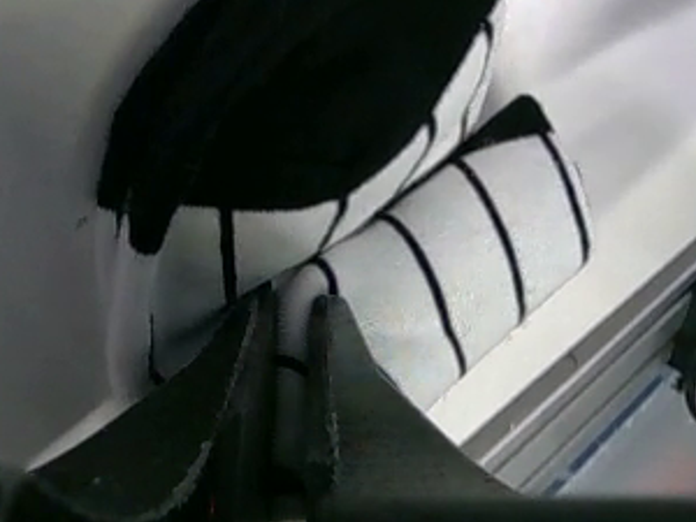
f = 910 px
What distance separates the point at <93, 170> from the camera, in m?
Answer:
Looks like 0.121 m.
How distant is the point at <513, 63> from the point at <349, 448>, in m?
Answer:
It comes to 0.127 m.
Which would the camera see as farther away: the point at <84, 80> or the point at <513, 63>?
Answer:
The point at <513, 63> is further away.
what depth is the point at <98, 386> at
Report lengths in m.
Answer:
I'd estimate 0.142 m.
